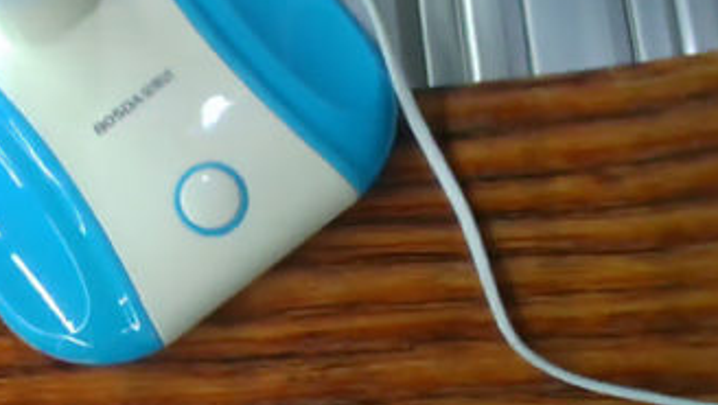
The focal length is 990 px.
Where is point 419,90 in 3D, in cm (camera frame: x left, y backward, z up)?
(-2.3, -38.4, 4.2)

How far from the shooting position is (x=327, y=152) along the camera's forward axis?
350 mm

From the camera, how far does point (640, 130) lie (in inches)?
14.89

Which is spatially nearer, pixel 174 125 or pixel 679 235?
pixel 174 125

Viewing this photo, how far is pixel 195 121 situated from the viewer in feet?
1.14

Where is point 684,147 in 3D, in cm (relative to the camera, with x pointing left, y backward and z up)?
(-11.7, -37.6, 1.9)

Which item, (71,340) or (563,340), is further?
(563,340)

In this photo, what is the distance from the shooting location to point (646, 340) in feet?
1.18

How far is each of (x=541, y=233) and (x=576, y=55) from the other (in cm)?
7.0

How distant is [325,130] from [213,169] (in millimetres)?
42

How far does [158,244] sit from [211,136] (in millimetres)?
42

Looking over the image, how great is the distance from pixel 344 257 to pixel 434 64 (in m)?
0.08

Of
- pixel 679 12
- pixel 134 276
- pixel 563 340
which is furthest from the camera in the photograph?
pixel 679 12

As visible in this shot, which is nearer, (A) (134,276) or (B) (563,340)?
(A) (134,276)

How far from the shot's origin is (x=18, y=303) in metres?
0.34

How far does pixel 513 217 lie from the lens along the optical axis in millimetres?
372

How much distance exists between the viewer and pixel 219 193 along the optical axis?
1.121ft

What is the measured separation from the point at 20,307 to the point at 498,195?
179mm

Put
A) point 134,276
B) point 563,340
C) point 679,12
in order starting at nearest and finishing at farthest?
point 134,276
point 563,340
point 679,12

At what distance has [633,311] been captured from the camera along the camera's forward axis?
0.36 meters

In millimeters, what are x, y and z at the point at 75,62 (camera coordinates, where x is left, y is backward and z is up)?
(102, -350, 50)

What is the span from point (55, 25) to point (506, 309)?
0.19m

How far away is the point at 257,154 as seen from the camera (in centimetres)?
34.5
